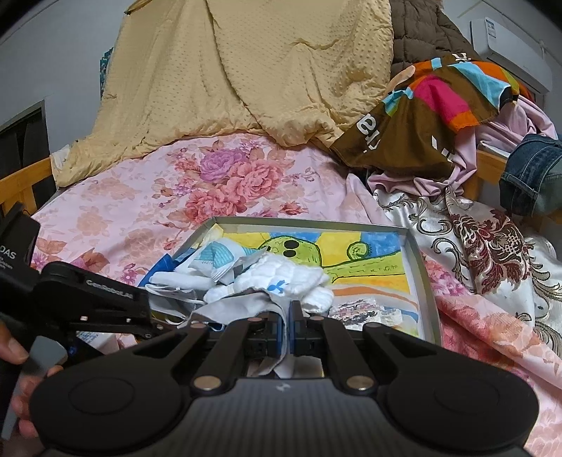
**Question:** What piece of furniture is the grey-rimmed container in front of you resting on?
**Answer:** Bed

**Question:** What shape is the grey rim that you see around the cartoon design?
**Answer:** A rectangle with rounded corners

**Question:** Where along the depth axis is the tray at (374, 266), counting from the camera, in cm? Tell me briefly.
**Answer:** Roughly 37.1 centimetres.

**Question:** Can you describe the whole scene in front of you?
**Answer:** A grey-rimmed tray with a yellow and blue cartoon design sits on a bed covered in pink floral fabric, with a bundle of white items inside it. Behind it, a pale yellow cover and a brown cloth with multicoloured patches are draped over the back of the bed. Your black gripper is in the foreground, and a hand is visible at the left edge.

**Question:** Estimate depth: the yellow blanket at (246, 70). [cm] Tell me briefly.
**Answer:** The camera is 77.1 centimetres from the yellow blanket at (246, 70).

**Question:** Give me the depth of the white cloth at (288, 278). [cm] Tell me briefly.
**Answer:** It's 24.3 centimetres away.

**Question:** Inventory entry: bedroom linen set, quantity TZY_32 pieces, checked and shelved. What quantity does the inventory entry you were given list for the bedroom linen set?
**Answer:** The entry lists TZY_32 pieces.

